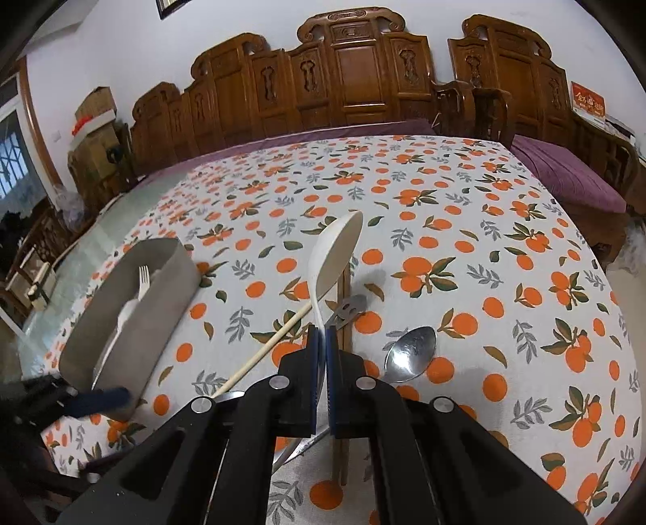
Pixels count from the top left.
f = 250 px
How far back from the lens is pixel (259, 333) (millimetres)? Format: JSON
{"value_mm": 204}
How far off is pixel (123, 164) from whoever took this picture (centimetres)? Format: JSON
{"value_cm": 133}
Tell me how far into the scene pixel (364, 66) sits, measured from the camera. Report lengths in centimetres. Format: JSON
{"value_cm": 85}
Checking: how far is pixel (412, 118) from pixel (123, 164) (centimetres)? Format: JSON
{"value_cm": 200}
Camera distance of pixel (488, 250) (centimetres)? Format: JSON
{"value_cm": 22}
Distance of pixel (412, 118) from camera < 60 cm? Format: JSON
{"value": false}
